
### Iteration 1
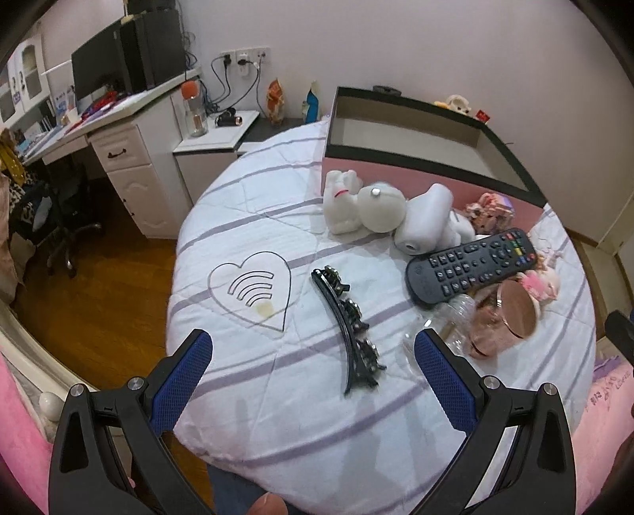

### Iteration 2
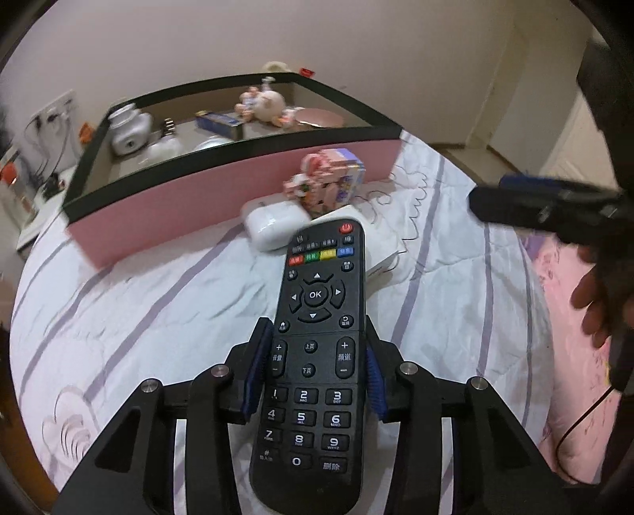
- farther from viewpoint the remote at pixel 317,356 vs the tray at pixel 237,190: the tray
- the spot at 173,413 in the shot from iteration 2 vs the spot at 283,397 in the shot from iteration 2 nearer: the spot at 173,413 in the shot from iteration 2
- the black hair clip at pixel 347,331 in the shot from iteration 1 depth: 6.1 inches
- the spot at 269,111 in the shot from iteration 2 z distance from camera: 9.7 inches
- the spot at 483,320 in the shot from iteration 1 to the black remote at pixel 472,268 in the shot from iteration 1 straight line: 2.0 inches
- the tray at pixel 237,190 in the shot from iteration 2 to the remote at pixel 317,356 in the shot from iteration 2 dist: 4.7 inches
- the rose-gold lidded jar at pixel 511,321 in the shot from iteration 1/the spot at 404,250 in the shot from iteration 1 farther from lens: the spot at 404,250 in the shot from iteration 1
